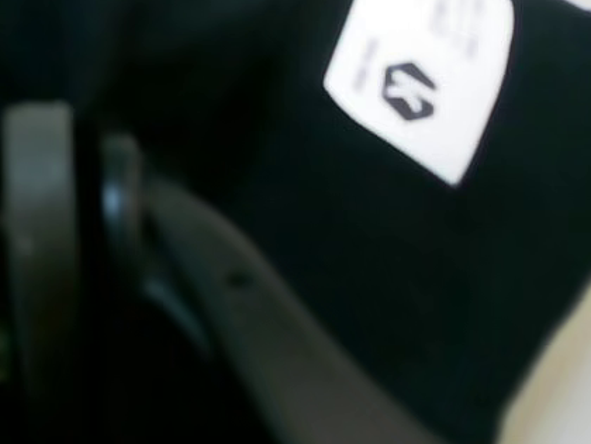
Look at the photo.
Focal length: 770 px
In the real scene, the point at [178, 248] and the point at [358, 140] are separated by 70 millimetres, point to point.
The depth at the point at [94, 10] is 122 millimetres.
Of the point at [358, 140] and the point at [178, 248], the one farther from the camera is the point at [358, 140].
The estimated depth of the point at [560, 27] from the camera is 173 millimetres.
The estimated depth of the point at [425, 255] from the camera is 153 millimetres.
The segment joining the point at [44, 367] and the point at [94, 10] has a length of 59 millimetres.
The estimated distance from the point at [560, 27] to the point at [425, 255] is 57 millimetres.
Of the pair the point at [44, 367] and the point at [263, 182], the one farther out is the point at [263, 182].
